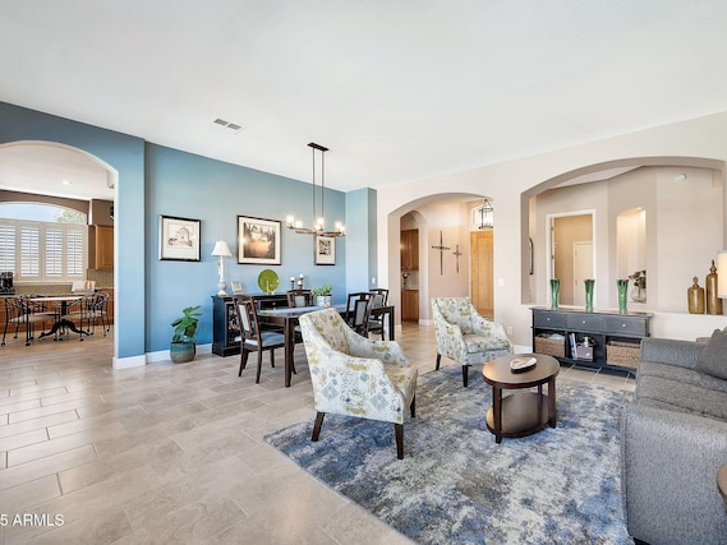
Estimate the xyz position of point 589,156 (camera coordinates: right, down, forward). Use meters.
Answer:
(2.97, -1.52, 4.39)

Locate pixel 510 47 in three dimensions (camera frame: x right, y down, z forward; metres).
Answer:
(1.13, -1.73, 2.61)

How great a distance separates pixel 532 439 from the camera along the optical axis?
2.41 m

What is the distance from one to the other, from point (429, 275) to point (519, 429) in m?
5.89

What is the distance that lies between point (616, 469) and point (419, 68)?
3220 millimetres

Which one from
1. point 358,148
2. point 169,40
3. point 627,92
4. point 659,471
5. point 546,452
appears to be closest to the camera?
point 659,471

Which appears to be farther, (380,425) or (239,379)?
(239,379)

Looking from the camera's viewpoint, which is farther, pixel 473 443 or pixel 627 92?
pixel 627 92

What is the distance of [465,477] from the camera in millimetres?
1978

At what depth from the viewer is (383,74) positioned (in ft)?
9.92

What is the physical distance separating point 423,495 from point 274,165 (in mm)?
5207

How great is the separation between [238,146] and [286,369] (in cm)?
318

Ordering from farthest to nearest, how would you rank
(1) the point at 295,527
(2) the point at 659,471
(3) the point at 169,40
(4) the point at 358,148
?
1. (4) the point at 358,148
2. (3) the point at 169,40
3. (1) the point at 295,527
4. (2) the point at 659,471

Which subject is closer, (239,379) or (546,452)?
(546,452)

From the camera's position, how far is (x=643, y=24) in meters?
2.31

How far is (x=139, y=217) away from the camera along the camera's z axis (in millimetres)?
4676

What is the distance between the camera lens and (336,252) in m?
7.23

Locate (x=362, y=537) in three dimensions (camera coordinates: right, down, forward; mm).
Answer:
(-2, 1208, 1579)

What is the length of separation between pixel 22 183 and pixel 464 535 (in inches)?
378

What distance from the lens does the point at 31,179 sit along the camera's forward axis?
6.92 metres

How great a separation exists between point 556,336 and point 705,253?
2774 millimetres

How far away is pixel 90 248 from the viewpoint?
347 inches

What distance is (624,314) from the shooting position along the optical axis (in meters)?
4.00
